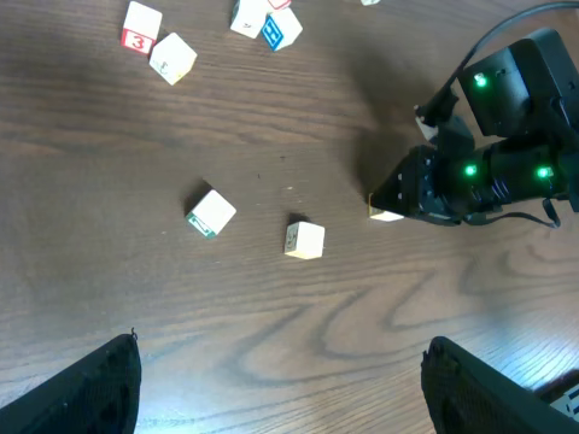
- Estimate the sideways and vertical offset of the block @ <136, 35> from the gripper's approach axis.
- left: 13.7 cm, up: 6.5 cm
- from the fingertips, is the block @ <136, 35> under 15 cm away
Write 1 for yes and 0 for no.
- 0
